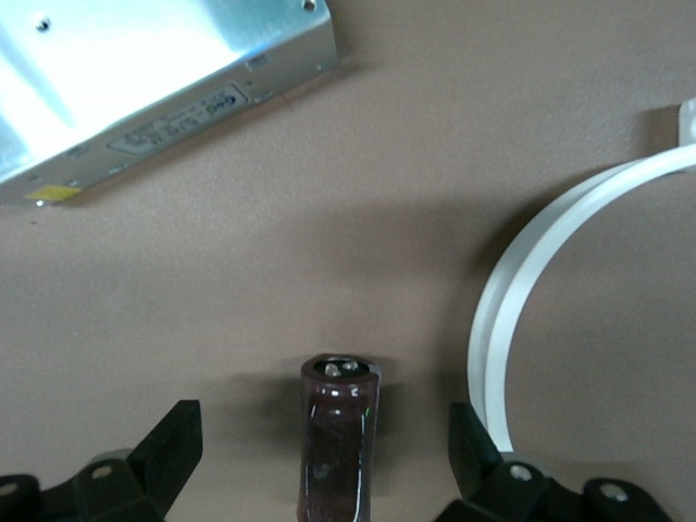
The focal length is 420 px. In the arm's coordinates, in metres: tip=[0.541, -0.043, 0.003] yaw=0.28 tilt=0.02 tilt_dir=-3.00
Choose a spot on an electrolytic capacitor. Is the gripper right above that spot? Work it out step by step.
Electrolytic capacitor: pixel (338, 435)
Where the gripper would land: (325, 425)
Error right in the picture ≈ 0.006 m
Error up in the picture ≈ 0.002 m
Picture right, in the arm's axes = (cos(yaw), sin(yaw)) = (cos(0.28), sin(0.28)) = (0.961, 0.276)
Picture up, in the arm's axes = (-sin(yaw), cos(yaw)) = (-0.276, 0.961)
Move = error right × picture right + error up × picture up = 0.006 × (0.961, 0.276) + 0.002 × (-0.276, 0.961) = (0.005, 0.004) m
New position = tip + move = (0.541, -0.043) + (0.005, 0.004) = (0.546, -0.039) m
Length of the move = √(0.005² + 0.004²) = 0.006 m
Lined up (within 0.02 m)? 0.006 < 0.02, so yes
